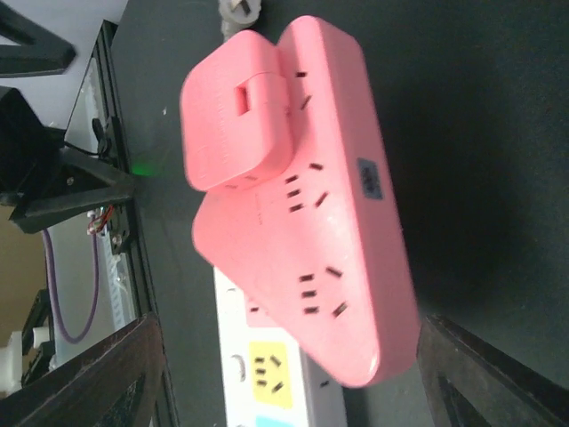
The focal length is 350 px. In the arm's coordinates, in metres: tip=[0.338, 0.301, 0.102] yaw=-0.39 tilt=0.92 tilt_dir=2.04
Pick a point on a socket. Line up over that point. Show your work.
Socket: at (307, 239)
Going straight down, the gripper lands at: (362, 317)
Error right in the image ~ -0.025 m
Error up in the image ~ 0.027 m
Image right, in the arm's axes = (cos(yaw), sin(yaw)) = (cos(-0.39), sin(-0.39)) = (0.925, -0.380)
Image up, in the arm's axes = (-sin(yaw), cos(yaw)) = (0.380, 0.925)
Move = error right * image right + error up * image up = -0.025 * (0.925, -0.380) + 0.027 * (0.380, 0.925) = (-0.013, 0.034) m
Target = tip + move = (0.338, 0.301) + (-0.013, 0.034) = (0.325, 0.335) m
Distance to move = sqrt((-0.013)**2 + 0.034**2) = 0.036 m
Already lined up (within 0.02 m)? 0.036 >= 0.02, so no
